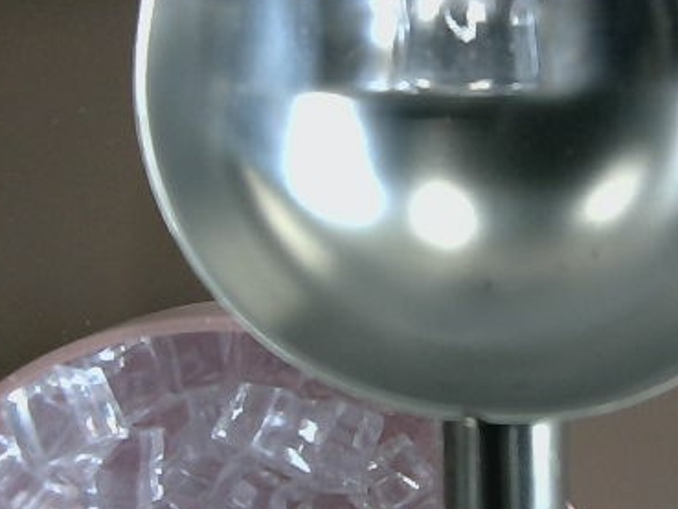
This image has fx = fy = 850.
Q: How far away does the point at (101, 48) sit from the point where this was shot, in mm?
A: 291
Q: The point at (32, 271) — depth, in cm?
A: 31.6
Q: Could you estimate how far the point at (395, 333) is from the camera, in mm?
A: 128
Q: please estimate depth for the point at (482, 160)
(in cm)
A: 13.7
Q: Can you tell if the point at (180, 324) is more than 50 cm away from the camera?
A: No
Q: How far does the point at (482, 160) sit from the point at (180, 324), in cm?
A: 12.2
